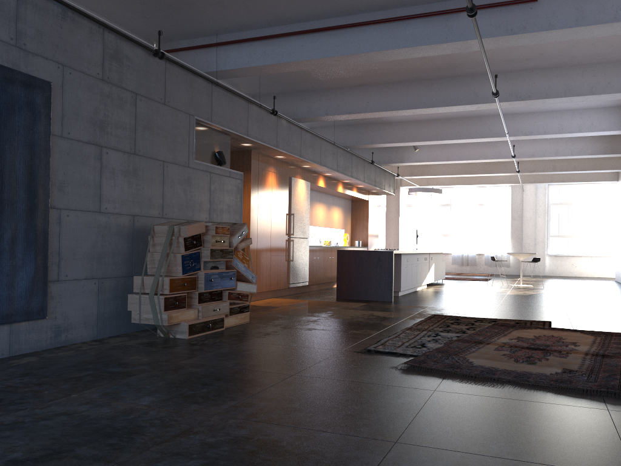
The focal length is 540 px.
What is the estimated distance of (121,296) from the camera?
19.6 ft

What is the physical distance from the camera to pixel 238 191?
8223 mm

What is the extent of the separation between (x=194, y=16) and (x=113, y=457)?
19.6ft

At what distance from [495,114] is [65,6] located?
904 centimetres

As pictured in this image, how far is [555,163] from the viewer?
54.8 feet

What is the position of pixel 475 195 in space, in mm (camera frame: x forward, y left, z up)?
(23113, -6100, 2137)

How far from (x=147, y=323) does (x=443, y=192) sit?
19.4 meters

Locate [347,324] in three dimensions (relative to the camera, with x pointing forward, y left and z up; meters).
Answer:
(7.05, -0.19, -1.04)

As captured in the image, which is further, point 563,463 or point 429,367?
point 429,367

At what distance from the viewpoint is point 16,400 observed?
3411 mm

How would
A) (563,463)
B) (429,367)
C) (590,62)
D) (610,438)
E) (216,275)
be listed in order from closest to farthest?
1. (563,463)
2. (610,438)
3. (429,367)
4. (216,275)
5. (590,62)

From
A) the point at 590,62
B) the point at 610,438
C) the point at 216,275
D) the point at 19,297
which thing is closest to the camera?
the point at 610,438

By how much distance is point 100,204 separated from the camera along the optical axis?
18.6 feet

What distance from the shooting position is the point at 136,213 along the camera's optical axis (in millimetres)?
6158

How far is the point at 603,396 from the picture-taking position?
3.73 metres

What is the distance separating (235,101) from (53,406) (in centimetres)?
577

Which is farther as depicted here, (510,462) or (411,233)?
(411,233)

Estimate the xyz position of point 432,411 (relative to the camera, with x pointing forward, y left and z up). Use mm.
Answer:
(3312, -610, -1029)

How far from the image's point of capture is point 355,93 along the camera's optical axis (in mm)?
9872

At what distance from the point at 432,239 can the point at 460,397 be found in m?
20.2

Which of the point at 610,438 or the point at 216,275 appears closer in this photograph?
the point at 610,438

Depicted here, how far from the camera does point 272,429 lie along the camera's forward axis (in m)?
2.94

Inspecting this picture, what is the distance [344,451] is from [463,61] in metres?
7.28
